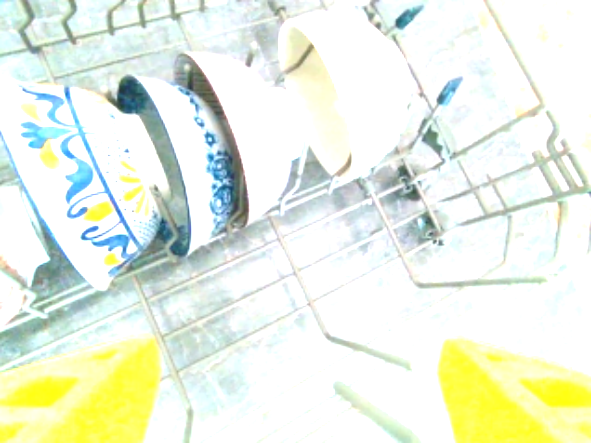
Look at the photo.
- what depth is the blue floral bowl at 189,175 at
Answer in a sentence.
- The distance between the lens and the blue floral bowl at 189,175 is 0.183 meters.
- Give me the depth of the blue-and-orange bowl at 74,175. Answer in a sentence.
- The camera depth at the blue-and-orange bowl at 74,175 is 0.156 meters.
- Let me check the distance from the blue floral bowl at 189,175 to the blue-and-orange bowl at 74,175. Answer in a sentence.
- The real-world distance between the blue floral bowl at 189,175 and the blue-and-orange bowl at 74,175 is approximately 0.050 meters.
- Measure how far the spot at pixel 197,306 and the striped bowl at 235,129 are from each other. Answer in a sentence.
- The striped bowl at 235,129 lies at a distance from the spot at pixel 197,306 of about 0.166 meters.
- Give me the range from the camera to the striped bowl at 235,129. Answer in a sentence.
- The camera sees the striped bowl at 235,129 at a depth of 0.182 meters.
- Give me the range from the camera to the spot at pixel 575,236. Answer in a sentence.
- The spot at pixel 575,236 is at a depth of 0.422 meters.
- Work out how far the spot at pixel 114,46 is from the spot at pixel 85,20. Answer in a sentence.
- As the crow flies, the spot at pixel 114,46 to the spot at pixel 85,20 is 0.034 meters.
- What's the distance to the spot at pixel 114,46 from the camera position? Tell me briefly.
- The depth of the spot at pixel 114,46 is 0.322 meters.
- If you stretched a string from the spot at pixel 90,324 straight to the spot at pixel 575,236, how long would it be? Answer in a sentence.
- From the spot at pixel 90,324 to the spot at pixel 575,236 it is 0.510 meters.
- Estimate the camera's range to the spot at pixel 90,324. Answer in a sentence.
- The camera sees the spot at pixel 90,324 at a depth of 0.269 meters.
